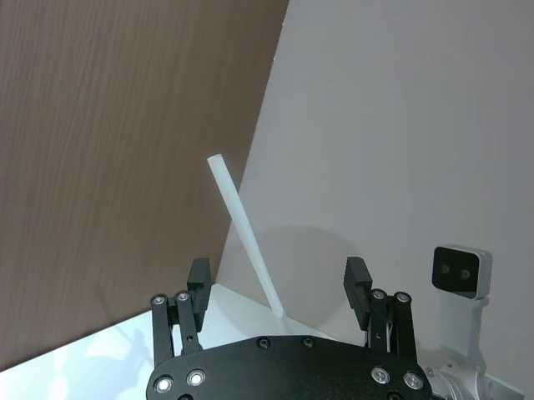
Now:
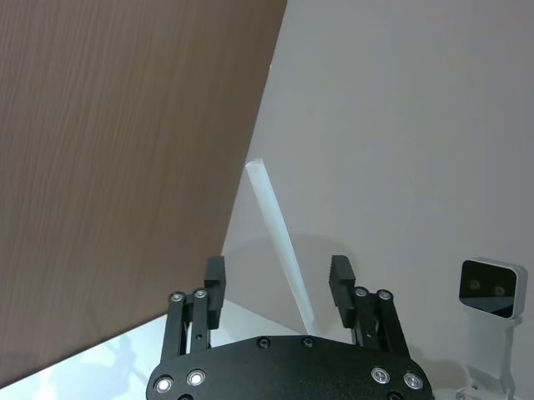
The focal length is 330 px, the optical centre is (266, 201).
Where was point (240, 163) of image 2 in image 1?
[245, 158]
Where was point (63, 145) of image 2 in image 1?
[74, 140]
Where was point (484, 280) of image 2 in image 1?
[452, 264]
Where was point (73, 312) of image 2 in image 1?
[84, 297]
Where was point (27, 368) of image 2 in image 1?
[42, 347]
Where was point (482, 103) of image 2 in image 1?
[481, 99]
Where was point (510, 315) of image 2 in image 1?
[474, 296]
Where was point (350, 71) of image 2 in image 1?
[351, 68]
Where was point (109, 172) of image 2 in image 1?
[117, 166]
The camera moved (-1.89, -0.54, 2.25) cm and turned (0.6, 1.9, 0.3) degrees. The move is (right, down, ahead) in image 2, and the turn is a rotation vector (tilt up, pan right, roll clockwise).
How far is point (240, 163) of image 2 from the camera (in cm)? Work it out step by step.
Match in image 1: (245, 158)
Lens distortion: small
With the camera's turn undone = (245, 158) rotated by (-0.6, -1.9, -0.3) degrees = (234, 162)
Disparity in x = 234 - 240 = -6 px, too small to triangulate
Estimated depth ~ 81.9 cm
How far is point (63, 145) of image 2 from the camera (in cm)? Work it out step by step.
Match in image 1: (74, 140)
Lens distortion: small
With the camera's turn undone = (74, 140) rotated by (-0.6, -1.9, -0.3) degrees = (59, 143)
Disparity in x = 59 - 63 = -4 px, too small to triangulate
Estimated depth ~ 39.7 cm
